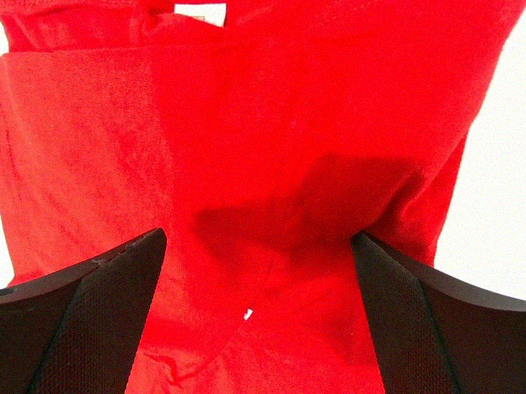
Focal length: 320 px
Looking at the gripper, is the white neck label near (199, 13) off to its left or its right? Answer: Pretty sure it's left.
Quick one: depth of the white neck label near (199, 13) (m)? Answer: Somewhere near 0.138 m.
